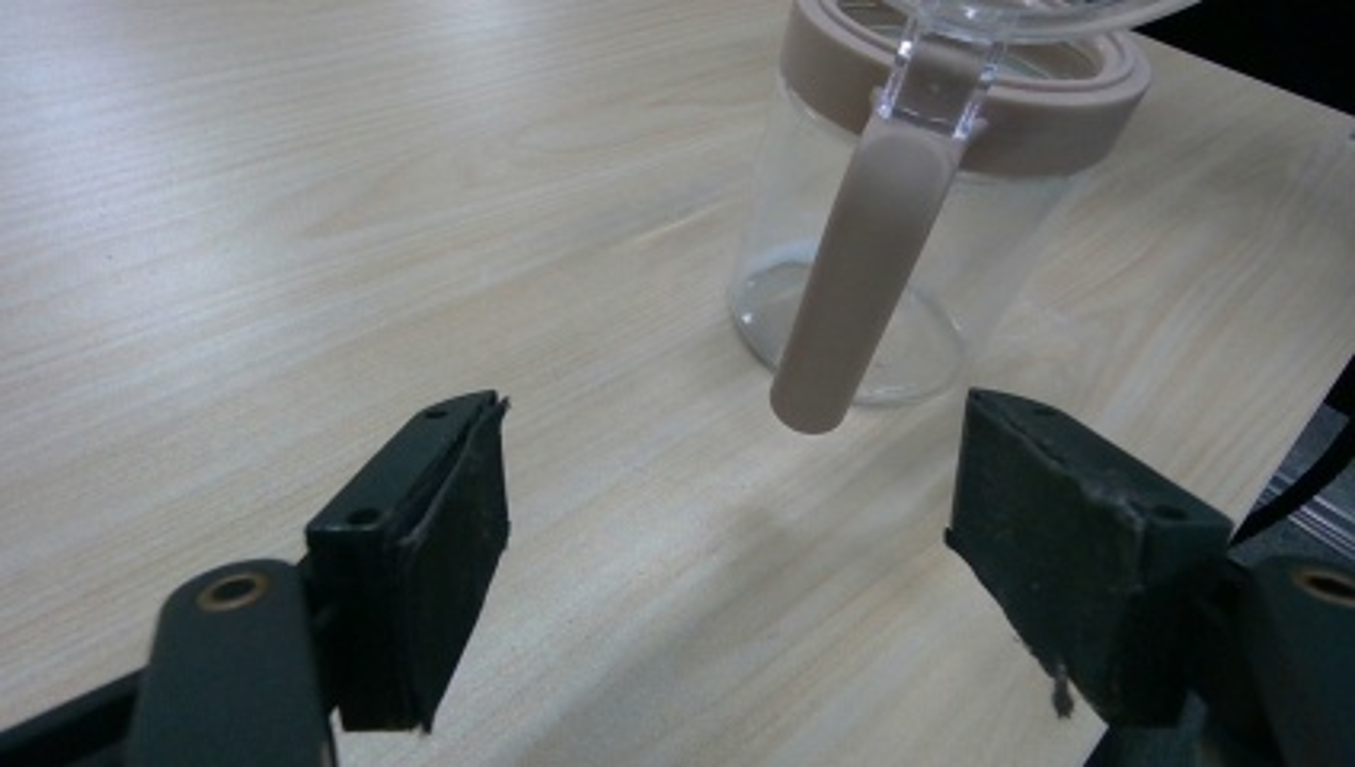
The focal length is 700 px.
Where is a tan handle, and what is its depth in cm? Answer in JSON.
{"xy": [905, 161], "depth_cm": 12.2}
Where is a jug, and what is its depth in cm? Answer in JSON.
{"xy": [953, 103], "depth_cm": 12.4}
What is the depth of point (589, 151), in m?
0.278
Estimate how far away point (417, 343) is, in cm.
19.8
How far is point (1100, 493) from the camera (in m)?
0.071
